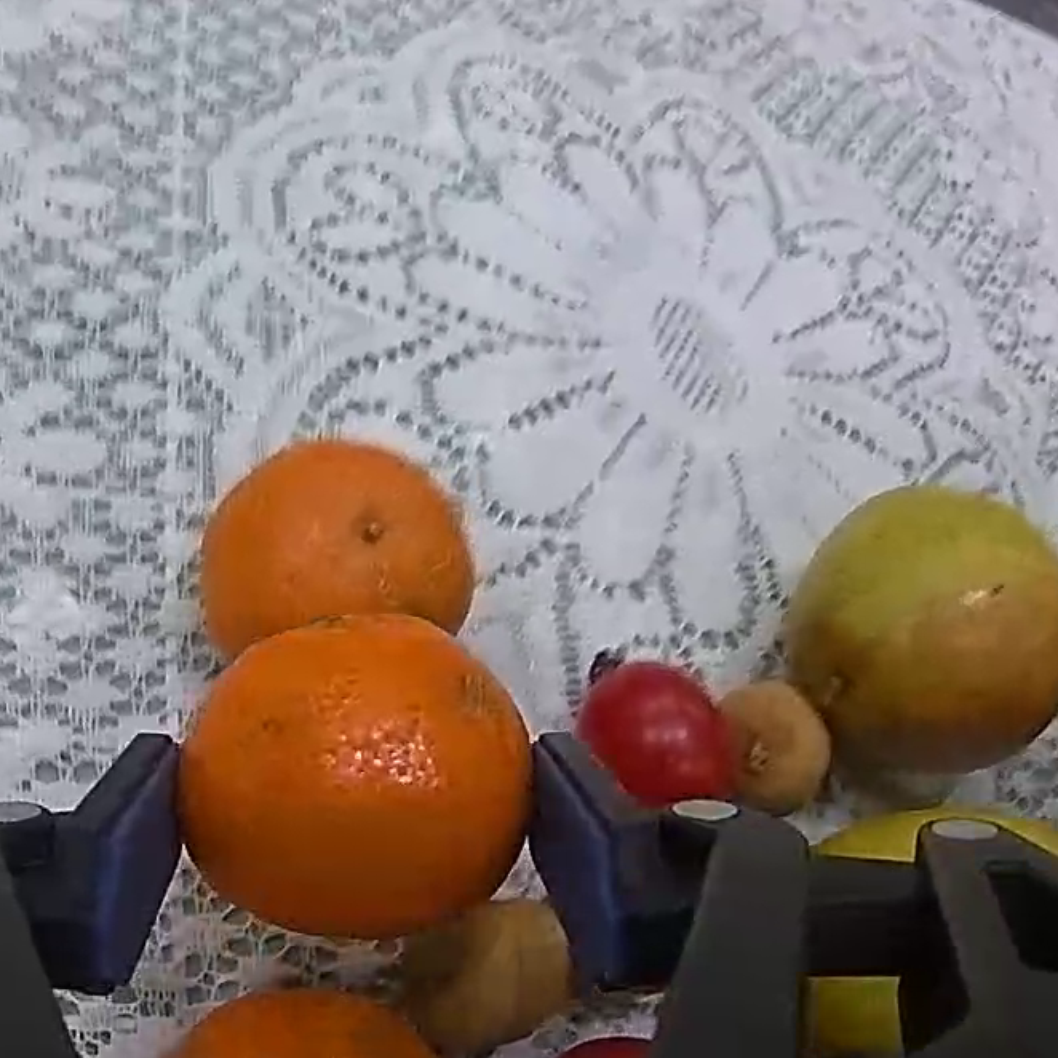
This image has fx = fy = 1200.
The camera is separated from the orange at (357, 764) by 5.1 inches.
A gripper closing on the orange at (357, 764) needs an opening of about 1.6 inches.
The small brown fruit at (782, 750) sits 8.4 inches from the camera.
